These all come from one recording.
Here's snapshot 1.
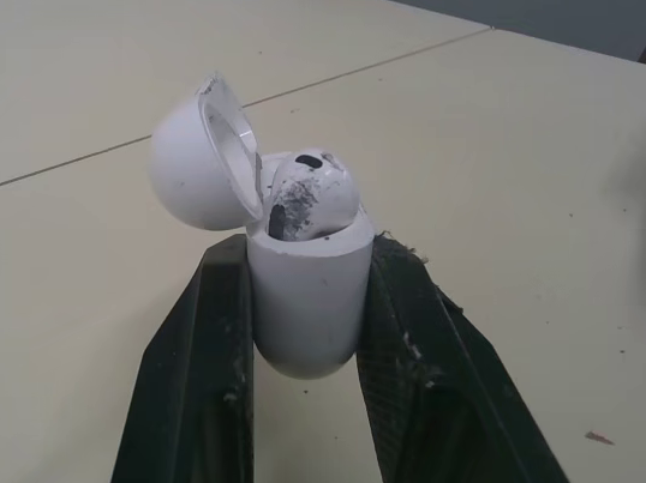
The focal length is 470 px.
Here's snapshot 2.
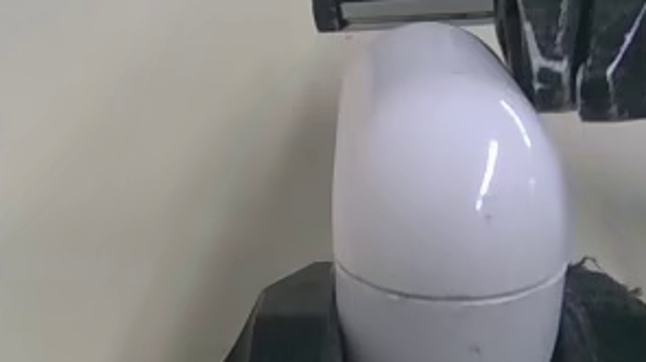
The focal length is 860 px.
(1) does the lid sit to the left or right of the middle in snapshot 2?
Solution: Right.
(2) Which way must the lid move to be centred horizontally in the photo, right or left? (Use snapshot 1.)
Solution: Right.
